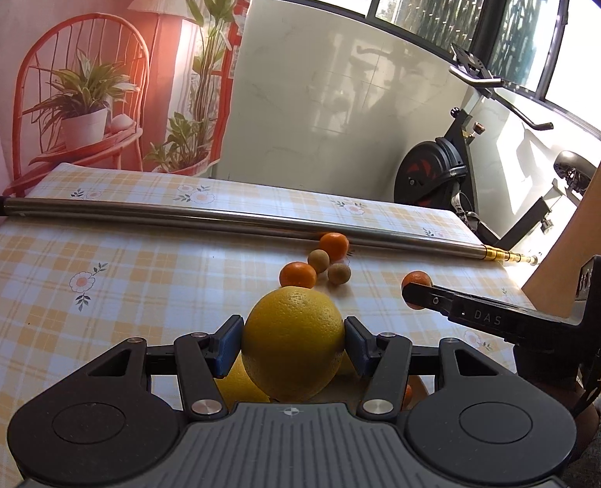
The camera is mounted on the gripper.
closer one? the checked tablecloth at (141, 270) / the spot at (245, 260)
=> The checked tablecloth at (141, 270)
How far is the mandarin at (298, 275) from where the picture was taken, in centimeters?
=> 30.8 centimeters
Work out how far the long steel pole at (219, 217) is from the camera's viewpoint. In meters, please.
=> 0.358 meters
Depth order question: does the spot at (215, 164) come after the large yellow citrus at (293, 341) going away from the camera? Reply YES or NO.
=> YES
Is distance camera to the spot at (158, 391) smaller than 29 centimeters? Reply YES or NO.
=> YES
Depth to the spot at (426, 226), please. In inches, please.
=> 21.7 inches
